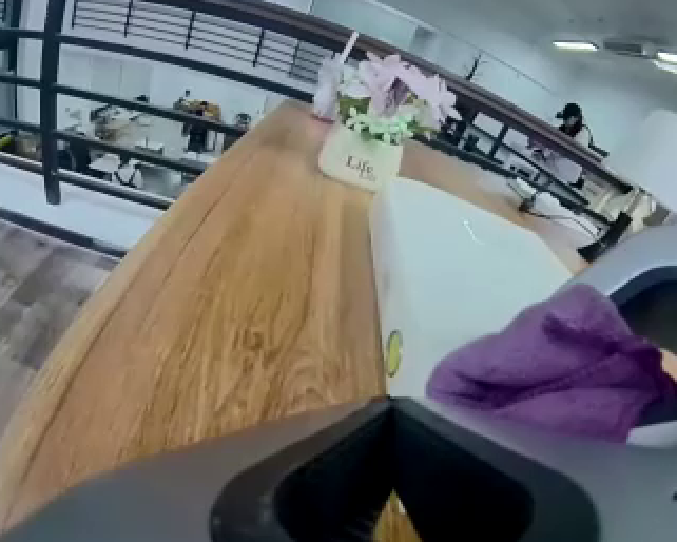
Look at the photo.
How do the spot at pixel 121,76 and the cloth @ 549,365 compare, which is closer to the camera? The cloth @ 549,365
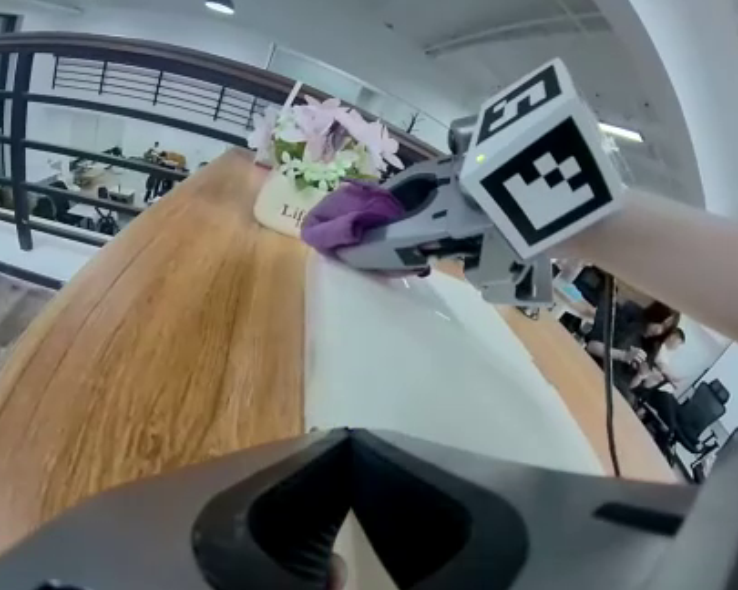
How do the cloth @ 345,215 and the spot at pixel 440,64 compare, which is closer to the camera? The cloth @ 345,215
